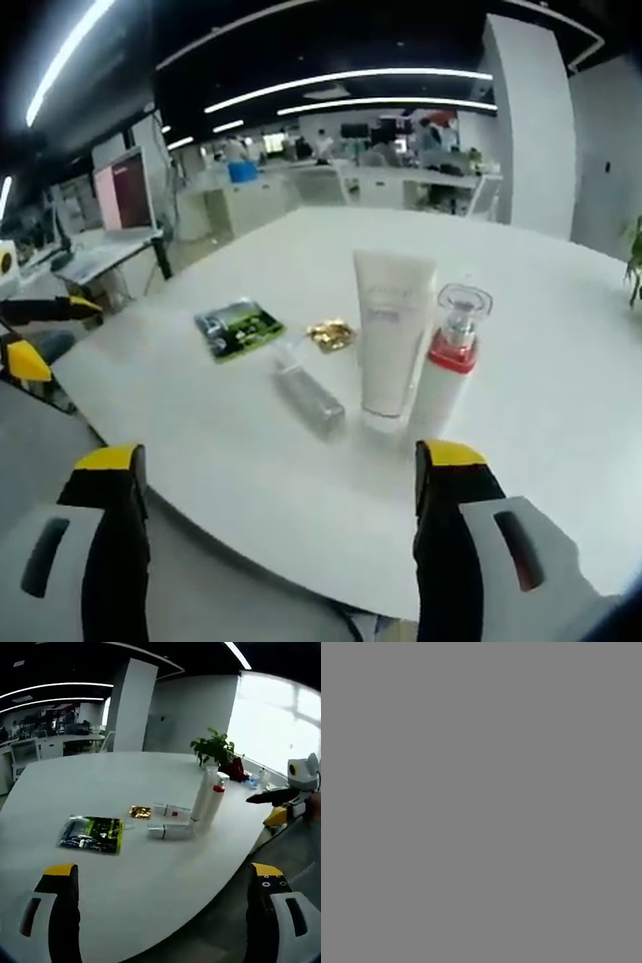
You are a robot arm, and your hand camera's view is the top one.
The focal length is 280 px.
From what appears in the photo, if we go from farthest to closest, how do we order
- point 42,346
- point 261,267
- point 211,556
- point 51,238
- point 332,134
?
point 332,134
point 42,346
point 51,238
point 261,267
point 211,556

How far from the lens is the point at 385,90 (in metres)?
3.985

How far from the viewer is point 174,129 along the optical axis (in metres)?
3.976

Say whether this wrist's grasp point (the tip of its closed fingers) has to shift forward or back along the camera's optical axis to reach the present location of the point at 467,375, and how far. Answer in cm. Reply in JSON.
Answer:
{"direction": "forward", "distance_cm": 5.5}

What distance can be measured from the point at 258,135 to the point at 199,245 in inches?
118.30

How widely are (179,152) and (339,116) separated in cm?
322.5

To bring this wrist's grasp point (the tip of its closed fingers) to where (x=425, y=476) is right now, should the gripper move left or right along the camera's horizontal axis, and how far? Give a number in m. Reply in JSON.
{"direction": "right", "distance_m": 0.043}

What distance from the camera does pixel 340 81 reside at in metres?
3.943

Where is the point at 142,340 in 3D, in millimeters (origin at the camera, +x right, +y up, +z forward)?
(-330, -37, 452)

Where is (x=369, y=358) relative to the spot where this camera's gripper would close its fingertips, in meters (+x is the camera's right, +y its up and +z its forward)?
(0.048, 0.026, 0.105)

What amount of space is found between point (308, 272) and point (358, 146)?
543.8 centimetres

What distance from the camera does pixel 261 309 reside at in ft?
1.622

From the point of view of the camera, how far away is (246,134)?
4594 millimetres

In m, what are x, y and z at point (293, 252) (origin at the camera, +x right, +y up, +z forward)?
(-0.071, 0.185, 0.742)

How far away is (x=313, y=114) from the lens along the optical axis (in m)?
4.631

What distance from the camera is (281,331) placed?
0.440m

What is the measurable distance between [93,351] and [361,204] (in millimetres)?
2357

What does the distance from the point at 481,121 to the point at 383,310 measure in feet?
20.315

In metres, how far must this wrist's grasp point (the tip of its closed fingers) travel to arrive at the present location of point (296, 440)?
0.168

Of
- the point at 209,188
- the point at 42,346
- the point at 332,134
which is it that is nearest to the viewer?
the point at 42,346

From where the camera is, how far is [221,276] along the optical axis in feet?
2.143

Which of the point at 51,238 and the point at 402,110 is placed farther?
the point at 402,110

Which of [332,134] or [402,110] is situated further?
[332,134]

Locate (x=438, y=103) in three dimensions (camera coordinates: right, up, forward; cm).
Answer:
(242.6, 408.3, 389.0)

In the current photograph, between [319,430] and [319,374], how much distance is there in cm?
8.7

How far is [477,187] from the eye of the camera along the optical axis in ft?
4.601

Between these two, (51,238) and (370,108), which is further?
(370,108)
